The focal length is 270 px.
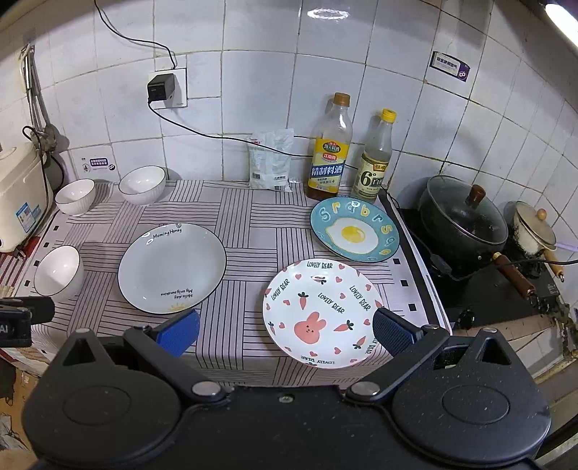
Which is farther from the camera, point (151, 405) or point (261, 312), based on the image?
point (261, 312)

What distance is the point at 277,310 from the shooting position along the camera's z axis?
41.5 centimetres

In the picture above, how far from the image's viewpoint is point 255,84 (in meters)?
0.487

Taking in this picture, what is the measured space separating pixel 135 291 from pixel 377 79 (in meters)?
0.640

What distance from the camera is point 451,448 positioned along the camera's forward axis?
1.29 inches

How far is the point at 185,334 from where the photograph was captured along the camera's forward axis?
113 mm

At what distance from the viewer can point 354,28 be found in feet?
1.286

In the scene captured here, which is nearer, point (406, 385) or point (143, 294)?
point (406, 385)

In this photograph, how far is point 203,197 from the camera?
60.3cm

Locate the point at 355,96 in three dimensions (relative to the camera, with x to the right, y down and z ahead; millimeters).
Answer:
(154, -338, 513)

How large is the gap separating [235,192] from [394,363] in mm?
605

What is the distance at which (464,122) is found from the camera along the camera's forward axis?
21.28 inches

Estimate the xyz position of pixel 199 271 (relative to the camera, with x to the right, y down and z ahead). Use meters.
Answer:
(-0.154, 0.039, 0.462)

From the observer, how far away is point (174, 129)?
544 mm

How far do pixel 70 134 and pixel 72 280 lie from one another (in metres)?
0.433

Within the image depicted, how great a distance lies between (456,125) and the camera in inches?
21.66

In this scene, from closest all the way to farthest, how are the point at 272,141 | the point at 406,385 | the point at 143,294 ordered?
the point at 406,385 → the point at 143,294 → the point at 272,141

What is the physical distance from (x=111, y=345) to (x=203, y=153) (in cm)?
60.4

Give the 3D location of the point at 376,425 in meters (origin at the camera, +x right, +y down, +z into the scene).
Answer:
(0.019, 0.037, 0.045)

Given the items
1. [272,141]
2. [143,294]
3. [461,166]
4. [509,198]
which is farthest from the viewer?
[509,198]

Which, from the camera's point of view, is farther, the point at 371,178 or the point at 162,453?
the point at 371,178

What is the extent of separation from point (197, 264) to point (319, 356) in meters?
0.265

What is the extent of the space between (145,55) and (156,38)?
46mm
